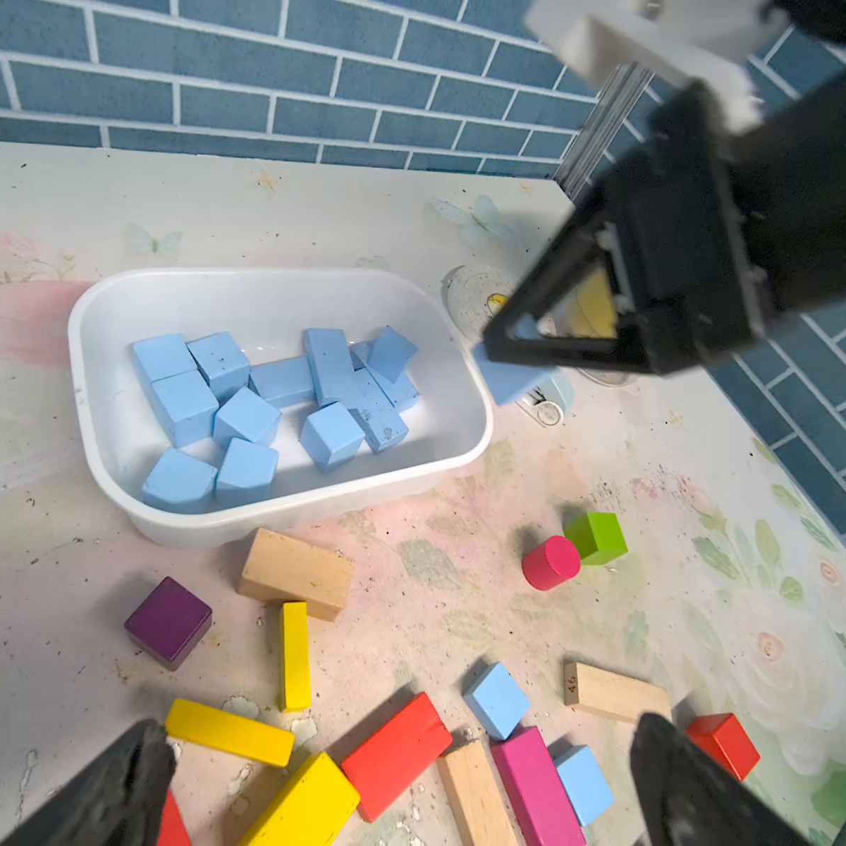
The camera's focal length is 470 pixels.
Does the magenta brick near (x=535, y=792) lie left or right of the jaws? I'm going with right.
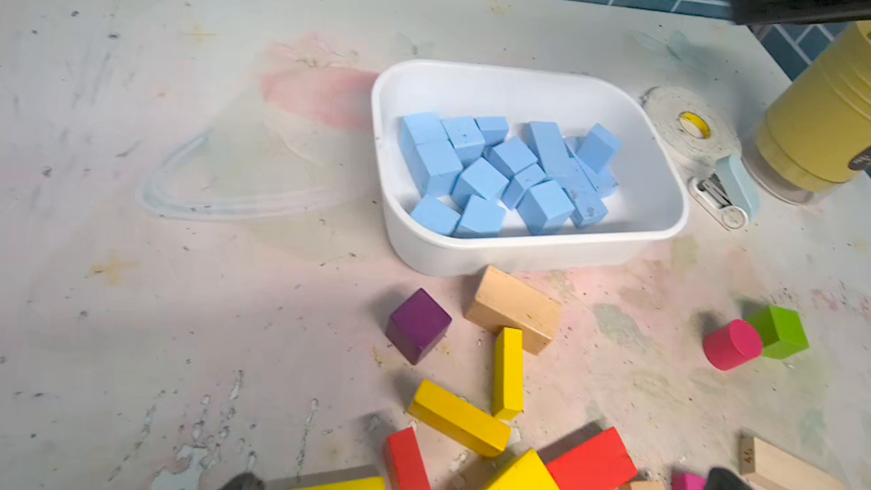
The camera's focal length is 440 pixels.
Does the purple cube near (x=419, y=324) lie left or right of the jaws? I'm going with left.
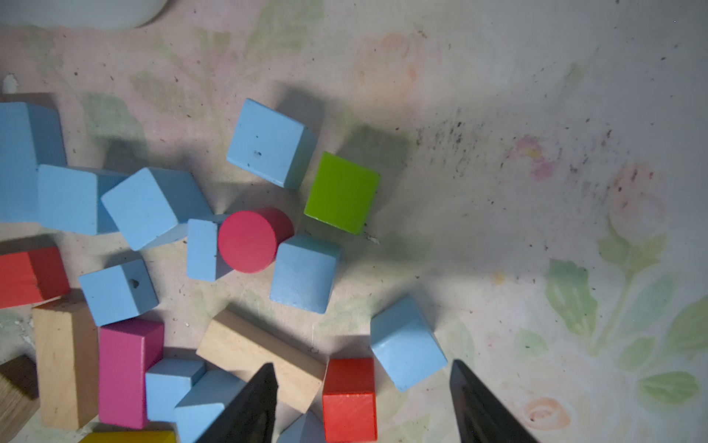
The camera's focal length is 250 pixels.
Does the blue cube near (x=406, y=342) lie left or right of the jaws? I'm going with right.
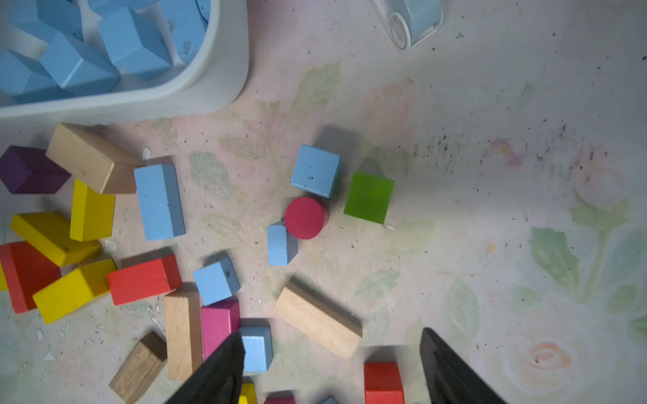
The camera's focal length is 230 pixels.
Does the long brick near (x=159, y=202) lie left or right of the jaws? I'm going with left.
